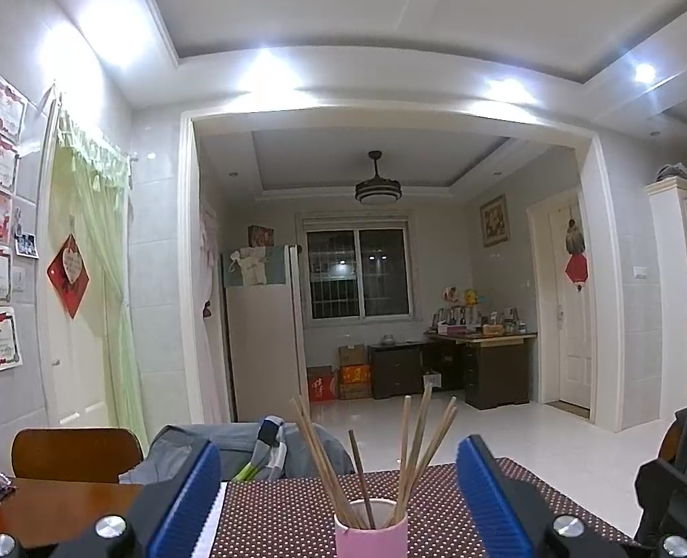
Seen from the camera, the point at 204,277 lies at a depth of 2.88 m.
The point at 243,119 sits 2.55 m from the camera.
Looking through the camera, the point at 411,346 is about 4.69 m away.
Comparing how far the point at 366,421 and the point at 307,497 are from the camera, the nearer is the point at 307,497.
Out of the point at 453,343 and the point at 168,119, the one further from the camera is the point at 453,343.
